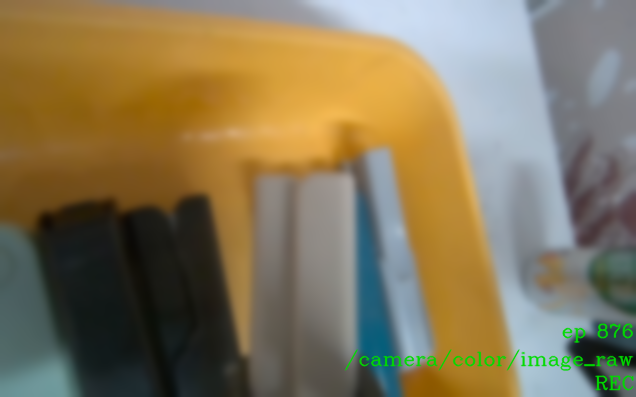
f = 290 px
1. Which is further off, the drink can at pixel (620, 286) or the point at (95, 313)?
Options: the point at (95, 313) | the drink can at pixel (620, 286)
the drink can at pixel (620, 286)
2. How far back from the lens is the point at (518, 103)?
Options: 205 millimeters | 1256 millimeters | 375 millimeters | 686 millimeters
375 millimeters
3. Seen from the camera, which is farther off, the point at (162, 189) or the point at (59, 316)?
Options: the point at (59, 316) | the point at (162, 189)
the point at (162, 189)
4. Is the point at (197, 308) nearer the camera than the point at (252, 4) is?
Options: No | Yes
Yes
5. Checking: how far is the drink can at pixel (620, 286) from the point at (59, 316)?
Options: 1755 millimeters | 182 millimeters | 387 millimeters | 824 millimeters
387 millimeters
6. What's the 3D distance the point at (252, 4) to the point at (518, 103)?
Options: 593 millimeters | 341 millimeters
341 millimeters
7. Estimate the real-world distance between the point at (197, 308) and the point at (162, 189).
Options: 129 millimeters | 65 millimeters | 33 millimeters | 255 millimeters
65 millimeters
